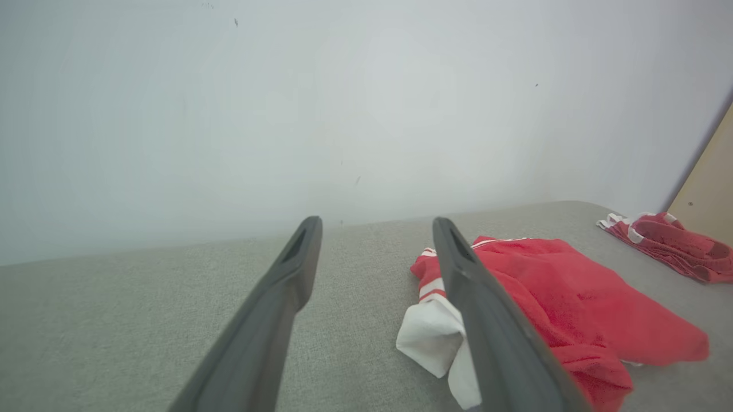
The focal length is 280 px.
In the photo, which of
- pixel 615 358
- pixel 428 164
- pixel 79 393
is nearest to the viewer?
pixel 615 358

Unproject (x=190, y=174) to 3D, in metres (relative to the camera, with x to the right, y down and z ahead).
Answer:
(-0.279, -0.069, 0.429)

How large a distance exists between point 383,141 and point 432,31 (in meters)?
0.198

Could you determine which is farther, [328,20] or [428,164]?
[428,164]

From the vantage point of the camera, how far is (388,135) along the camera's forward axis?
20.06 inches

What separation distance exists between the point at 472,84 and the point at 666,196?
98.6 cm

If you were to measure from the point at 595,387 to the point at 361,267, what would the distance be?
206 mm

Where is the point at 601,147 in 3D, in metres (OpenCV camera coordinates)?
(0.628, -0.187, 0.703)

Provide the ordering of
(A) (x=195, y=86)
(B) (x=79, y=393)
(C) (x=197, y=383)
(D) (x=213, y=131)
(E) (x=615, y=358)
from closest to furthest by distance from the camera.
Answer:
1. (C) (x=197, y=383)
2. (E) (x=615, y=358)
3. (B) (x=79, y=393)
4. (A) (x=195, y=86)
5. (D) (x=213, y=131)

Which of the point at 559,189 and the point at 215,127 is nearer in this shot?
the point at 215,127

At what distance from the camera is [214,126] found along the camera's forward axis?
1.346ft

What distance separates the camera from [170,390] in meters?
0.170

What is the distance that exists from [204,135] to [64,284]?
25.7 centimetres

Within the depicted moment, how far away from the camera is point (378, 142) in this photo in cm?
50.9

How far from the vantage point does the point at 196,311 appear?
227 millimetres

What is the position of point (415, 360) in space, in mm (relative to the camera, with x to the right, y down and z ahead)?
(37, 108, 204)

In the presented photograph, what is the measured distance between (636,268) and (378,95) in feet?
1.486

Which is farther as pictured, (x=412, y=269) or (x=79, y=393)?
(x=412, y=269)

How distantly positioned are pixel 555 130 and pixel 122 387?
0.826m

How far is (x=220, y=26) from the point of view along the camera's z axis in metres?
0.359

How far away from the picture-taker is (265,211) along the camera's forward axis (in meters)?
0.496

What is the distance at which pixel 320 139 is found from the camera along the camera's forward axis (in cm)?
47.2

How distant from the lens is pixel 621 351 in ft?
0.591
